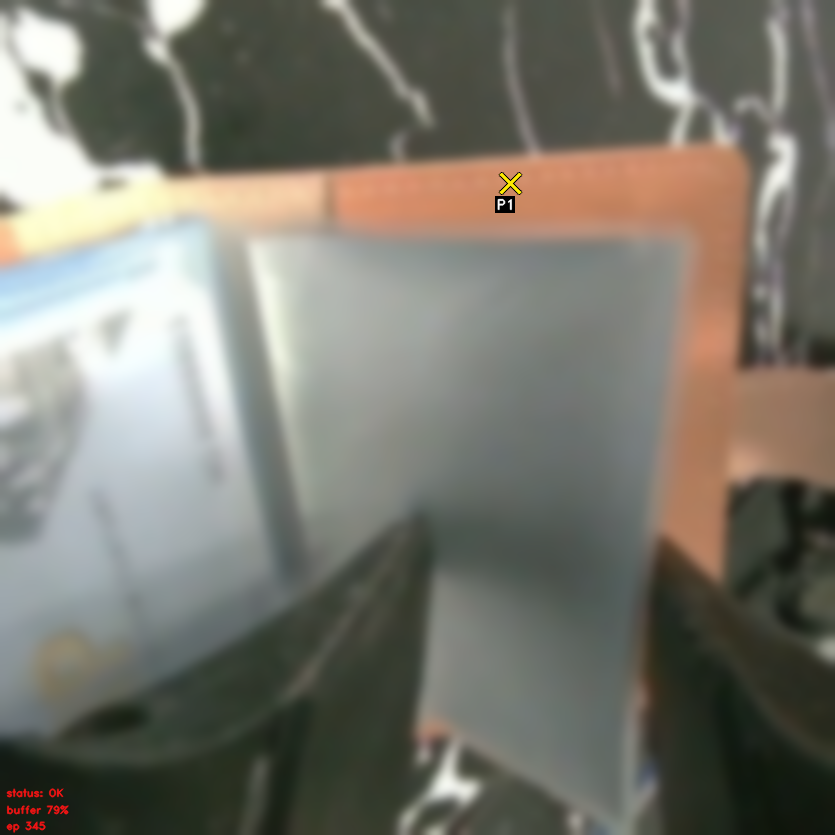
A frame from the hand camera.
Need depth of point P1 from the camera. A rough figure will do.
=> ~13 cm
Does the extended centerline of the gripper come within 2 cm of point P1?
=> No
